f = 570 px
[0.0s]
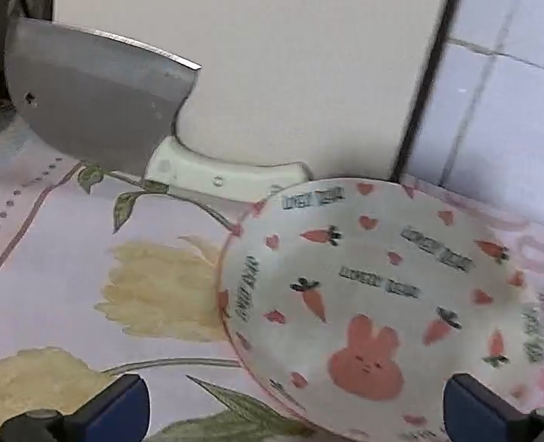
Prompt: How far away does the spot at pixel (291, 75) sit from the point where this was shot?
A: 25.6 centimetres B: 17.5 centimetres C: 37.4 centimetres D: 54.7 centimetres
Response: C: 37.4 centimetres

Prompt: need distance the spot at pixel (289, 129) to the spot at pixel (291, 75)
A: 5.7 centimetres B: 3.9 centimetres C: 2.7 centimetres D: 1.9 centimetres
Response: B: 3.9 centimetres

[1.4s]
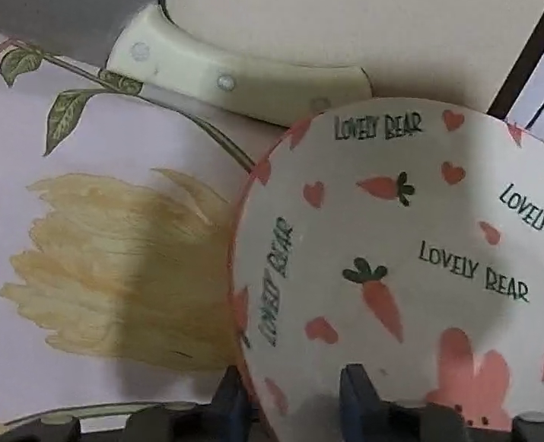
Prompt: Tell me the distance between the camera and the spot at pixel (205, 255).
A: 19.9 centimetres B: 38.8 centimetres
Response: A: 19.9 centimetres

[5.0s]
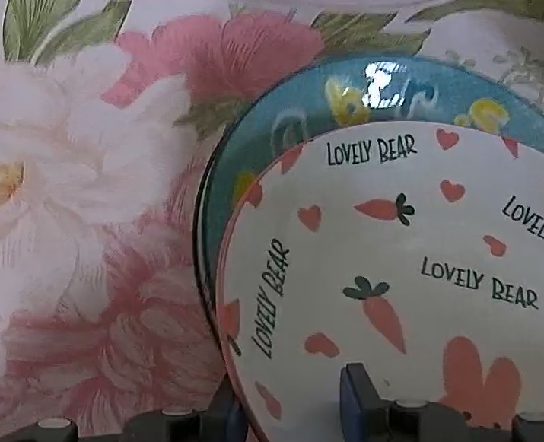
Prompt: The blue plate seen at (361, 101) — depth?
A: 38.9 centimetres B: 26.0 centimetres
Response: B: 26.0 centimetres

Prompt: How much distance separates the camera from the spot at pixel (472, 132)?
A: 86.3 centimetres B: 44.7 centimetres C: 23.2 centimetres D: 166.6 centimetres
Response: C: 23.2 centimetres

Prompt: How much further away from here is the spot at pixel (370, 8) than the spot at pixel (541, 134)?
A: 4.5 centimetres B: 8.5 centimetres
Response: B: 8.5 centimetres

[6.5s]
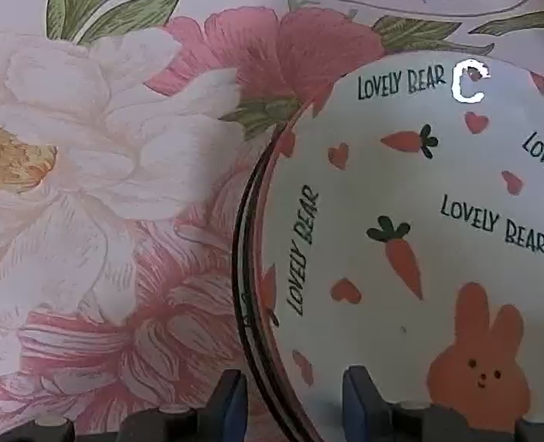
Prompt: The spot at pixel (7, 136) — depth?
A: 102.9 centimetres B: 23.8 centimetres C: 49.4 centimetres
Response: B: 23.8 centimetres

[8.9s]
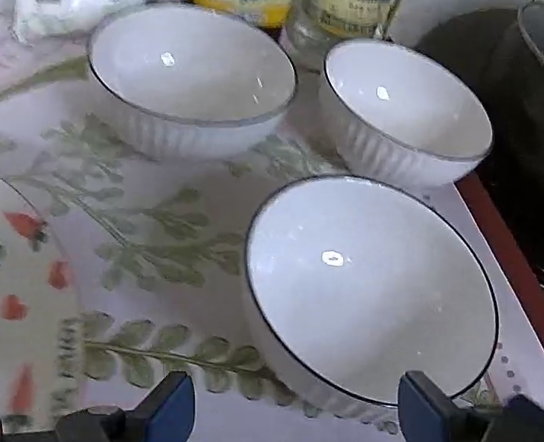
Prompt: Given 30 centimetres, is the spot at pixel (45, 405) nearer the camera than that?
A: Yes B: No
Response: A: Yes

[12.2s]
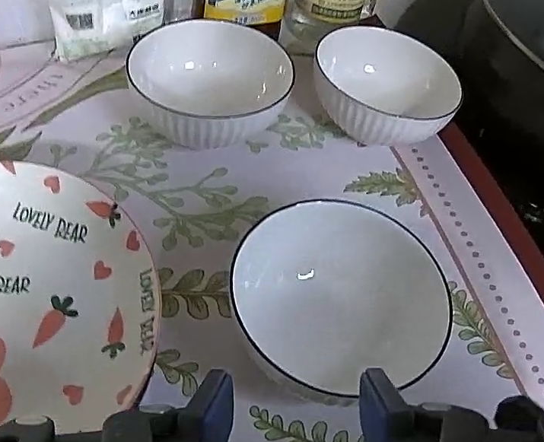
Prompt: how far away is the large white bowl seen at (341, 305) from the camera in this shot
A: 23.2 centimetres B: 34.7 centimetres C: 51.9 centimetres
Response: B: 34.7 centimetres

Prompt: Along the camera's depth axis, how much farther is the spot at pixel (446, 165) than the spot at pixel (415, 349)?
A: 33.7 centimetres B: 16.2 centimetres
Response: B: 16.2 centimetres

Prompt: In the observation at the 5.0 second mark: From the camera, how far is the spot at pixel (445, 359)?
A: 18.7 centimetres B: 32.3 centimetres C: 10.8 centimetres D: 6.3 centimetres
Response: A: 18.7 centimetres

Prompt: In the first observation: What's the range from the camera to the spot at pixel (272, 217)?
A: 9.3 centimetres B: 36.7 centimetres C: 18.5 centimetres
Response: B: 36.7 centimetres

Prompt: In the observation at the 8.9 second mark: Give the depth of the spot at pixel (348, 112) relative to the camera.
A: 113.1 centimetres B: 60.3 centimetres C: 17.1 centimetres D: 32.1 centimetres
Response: D: 32.1 centimetres

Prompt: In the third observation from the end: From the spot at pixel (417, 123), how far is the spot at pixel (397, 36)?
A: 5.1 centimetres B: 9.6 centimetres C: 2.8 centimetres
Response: B: 9.6 centimetres

